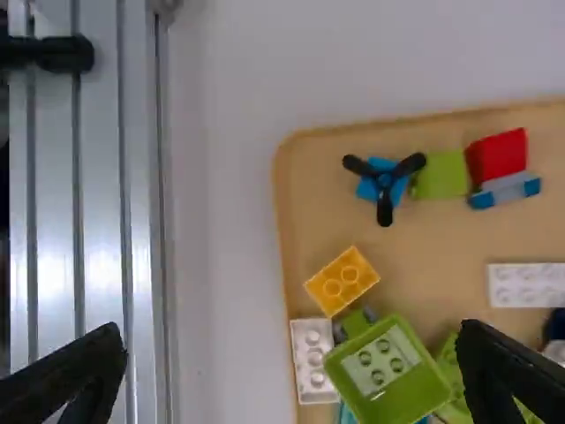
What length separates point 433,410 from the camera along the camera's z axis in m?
0.23

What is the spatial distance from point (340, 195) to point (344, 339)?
116 millimetres

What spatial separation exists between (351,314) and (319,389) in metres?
0.06

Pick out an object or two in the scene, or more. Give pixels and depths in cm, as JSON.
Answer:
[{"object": "white brick", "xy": [313, 358], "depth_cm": 27.0}, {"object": "loose yellow brick", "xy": [343, 281], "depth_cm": 26.6}]

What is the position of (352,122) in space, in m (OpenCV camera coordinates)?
(0.053, -0.079, 0.294)

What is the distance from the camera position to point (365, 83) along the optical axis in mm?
295

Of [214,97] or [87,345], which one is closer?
[87,345]

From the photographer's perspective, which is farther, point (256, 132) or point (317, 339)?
point (256, 132)

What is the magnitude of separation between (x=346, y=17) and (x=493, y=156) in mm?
172

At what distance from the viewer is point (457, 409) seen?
0.24 meters

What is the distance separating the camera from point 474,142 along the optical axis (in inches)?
11.04

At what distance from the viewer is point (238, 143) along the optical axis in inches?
12.01

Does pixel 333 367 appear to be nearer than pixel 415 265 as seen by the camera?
Yes

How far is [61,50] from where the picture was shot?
0.29 m

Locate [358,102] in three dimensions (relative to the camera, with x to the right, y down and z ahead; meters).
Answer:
(0.059, -0.097, 0.295)

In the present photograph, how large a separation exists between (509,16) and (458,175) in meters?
0.15

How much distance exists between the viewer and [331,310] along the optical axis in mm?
265

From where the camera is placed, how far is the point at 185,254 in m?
0.30
